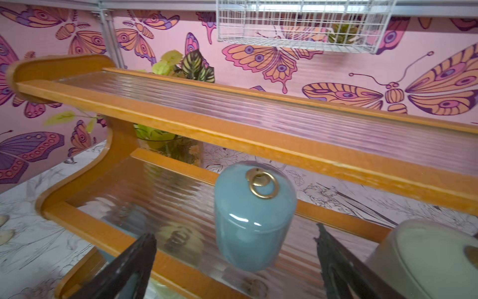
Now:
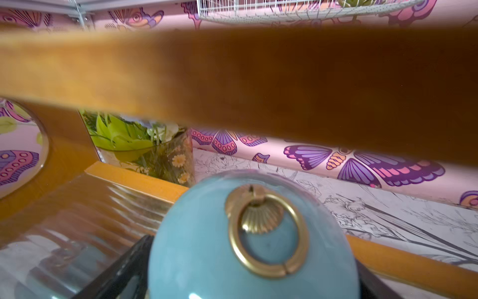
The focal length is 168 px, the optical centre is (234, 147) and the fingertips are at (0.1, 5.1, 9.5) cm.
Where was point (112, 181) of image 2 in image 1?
[152, 163]
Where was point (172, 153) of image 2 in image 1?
[189, 144]
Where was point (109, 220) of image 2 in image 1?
[150, 189]
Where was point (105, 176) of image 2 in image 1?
[145, 159]
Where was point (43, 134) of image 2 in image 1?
[109, 128]
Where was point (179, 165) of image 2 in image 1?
[194, 153]
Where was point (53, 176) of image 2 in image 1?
[112, 157]
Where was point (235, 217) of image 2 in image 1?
[250, 180]
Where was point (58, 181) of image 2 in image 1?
[115, 160]
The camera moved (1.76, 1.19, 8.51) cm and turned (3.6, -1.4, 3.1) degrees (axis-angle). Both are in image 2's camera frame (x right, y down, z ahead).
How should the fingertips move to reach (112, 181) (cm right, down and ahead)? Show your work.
Same point in image 1: (152, 163)
Lens distortion: small
With the camera's turn undone = (152, 163) rotated by (-3.6, 1.4, -3.1) degrees = (158, 178)
Parallax in x = 158 - 112 = 46 px
Pixels from centre = 158 - 234 = -76 px
Depth = (focal length · move right - pixels from centre · move ahead) / parallax = (168 · 1.76 - (-76) · 8.51) / 46 = (295.68 - (-646.76)) / 46 = 942.44 / 46 = 20.5 cm
Right of the camera ≈ -14.9 cm
Down from the camera ≈ 3.9 cm
Offset = (right, down, depth) - fingertips = (-14.9, 3.9, 20.5) - (0.1, 5.1, 9.5) = (-15.0, -1.2, 11.0) cm
Would closing now pinch that exact spot? no
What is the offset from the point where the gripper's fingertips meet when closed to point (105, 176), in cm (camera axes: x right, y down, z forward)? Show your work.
Same point in image 1: (145, 159)
Lens distortion: small
With the camera's turn undone = (145, 159) rotated by (-3.6, 1.4, -3.1) degrees = (151, 174)
Parallax in x = 151 - 105 = 46 px
Pixels from centre = 151 - 234 = -83 px
Depth = (focal length · move right - pixels from centre · move ahead) / parallax = (168 · 1.76 - (-83) · 8.51) / 46 = (295.68 - (-706.33)) / 46 = 1002.01 / 46 = 21.8 cm
Right of the camera ≈ -16.9 cm
Down from the camera ≈ 3.5 cm
Offset = (right, down, depth) - fingertips = (-16.9, 3.5, 21.8) - (0.1, 5.1, 9.5) = (-17.0, -1.6, 12.3) cm
Would closing now pinch that exact spot? no
